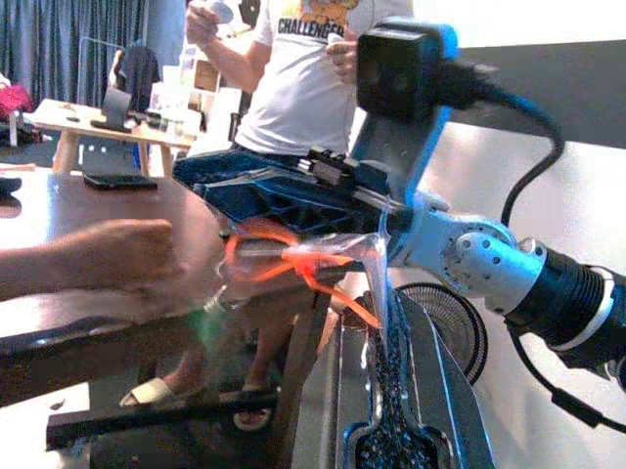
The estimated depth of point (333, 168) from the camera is 18.5 cm.
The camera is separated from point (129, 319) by 44.6 cm.
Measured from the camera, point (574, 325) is 24.4 cm away.
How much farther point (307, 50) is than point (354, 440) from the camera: 89.8 cm.
